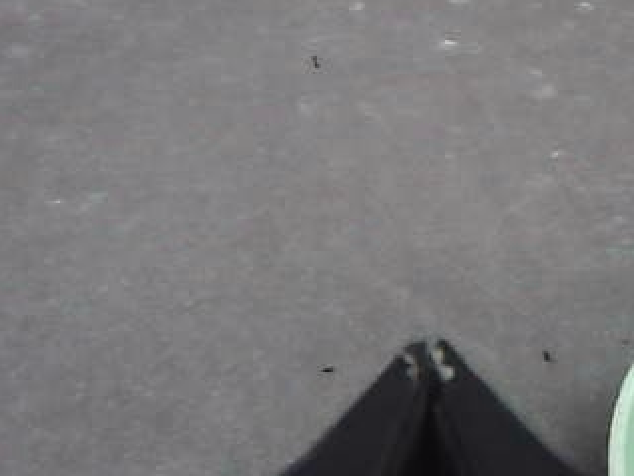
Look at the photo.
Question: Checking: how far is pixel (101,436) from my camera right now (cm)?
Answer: 30.1

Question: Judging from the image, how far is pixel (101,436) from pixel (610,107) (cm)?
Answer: 28.9

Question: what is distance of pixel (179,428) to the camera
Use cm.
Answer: 30.0

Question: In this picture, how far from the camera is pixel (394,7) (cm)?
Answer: 58.2

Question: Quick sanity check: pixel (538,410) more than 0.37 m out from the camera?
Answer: No

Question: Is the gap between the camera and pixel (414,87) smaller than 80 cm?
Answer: Yes

